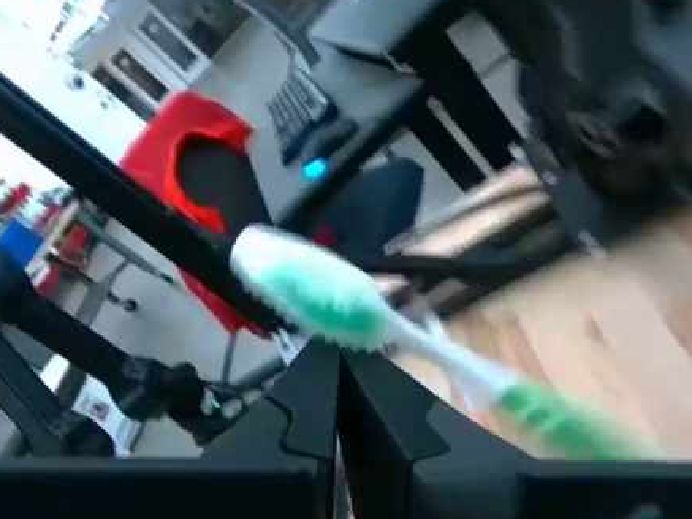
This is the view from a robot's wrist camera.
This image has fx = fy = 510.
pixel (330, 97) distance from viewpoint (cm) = 109.9
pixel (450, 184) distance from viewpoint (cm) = 169.6
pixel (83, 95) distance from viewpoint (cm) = 382.3
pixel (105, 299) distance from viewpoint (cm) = 365.1
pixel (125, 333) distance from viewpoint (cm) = 387.1
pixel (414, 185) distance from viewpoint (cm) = 147.1
